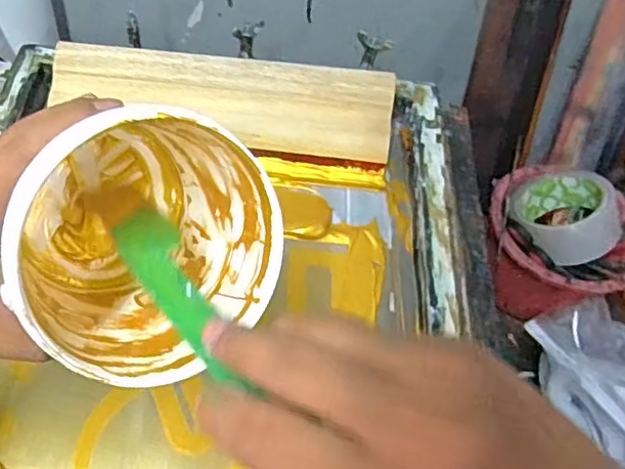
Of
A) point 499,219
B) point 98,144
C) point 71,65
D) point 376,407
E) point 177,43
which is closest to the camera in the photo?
point 376,407

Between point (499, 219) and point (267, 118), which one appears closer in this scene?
point (267, 118)

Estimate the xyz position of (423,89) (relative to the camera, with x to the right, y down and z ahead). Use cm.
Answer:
(11.2, -15.4, 65.2)

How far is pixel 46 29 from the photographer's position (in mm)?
694

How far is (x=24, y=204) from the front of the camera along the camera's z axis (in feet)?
0.746

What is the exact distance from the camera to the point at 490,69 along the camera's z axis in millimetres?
732

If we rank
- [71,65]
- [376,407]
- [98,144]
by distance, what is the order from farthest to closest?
[71,65] → [98,144] → [376,407]

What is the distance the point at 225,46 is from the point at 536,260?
445 mm

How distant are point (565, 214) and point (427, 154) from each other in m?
0.221

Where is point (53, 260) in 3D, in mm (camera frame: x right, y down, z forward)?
(-159, 16, 347)

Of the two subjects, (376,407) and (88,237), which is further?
(88,237)

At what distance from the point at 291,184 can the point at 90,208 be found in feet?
0.939

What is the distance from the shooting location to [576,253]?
66.8 cm

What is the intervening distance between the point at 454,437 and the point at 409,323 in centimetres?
39.6

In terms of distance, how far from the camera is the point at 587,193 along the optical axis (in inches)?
27.48

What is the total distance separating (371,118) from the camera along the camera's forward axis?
615 millimetres

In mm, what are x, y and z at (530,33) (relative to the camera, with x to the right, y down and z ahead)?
(238, -229, 717)

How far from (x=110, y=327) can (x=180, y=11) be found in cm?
53.8

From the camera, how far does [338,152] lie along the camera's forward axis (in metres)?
0.612

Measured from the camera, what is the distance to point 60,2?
2.422 ft

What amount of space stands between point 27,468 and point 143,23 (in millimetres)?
544

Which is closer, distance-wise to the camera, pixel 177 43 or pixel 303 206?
pixel 303 206

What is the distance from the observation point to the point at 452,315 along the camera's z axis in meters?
0.521
